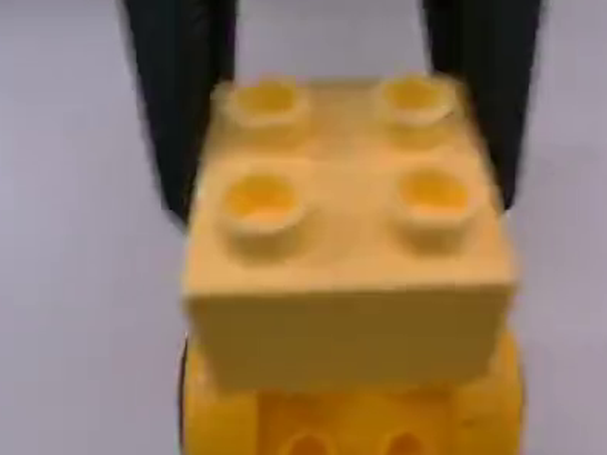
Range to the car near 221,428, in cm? Roughly 8.5 cm.
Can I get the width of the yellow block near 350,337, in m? Approximately 0.033 m.
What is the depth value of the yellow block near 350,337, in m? Around 0.062 m.
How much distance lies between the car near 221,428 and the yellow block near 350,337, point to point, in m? approx 0.033 m
